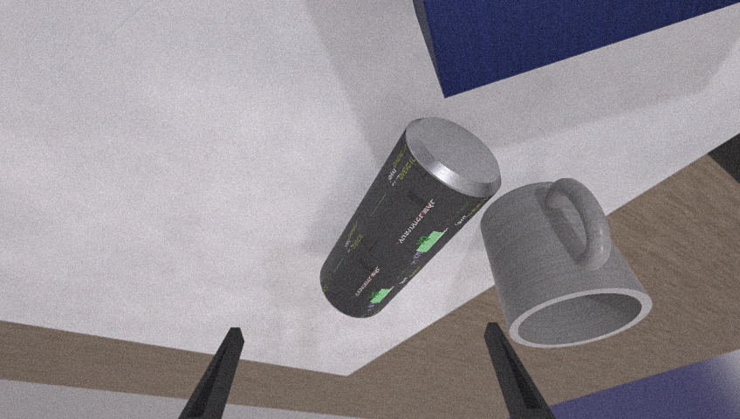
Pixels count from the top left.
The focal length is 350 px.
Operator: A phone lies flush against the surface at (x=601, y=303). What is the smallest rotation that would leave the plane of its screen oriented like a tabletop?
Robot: 89°.
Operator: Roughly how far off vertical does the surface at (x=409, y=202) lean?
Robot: 51°.
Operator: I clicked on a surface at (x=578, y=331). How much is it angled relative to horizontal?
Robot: 89°.
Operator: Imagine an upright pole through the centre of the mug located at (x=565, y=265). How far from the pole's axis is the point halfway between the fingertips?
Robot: 5.3 inches.
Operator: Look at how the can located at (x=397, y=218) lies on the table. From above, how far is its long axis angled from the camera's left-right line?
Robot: 66°.
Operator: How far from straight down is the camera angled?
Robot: 47°.
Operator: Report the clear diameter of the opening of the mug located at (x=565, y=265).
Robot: 2.5 inches.
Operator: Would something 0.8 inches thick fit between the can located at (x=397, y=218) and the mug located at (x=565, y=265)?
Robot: Yes.
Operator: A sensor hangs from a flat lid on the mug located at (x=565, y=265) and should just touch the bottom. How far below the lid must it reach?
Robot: 2.8 inches.
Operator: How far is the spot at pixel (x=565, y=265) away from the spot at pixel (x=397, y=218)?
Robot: 3.6 inches.
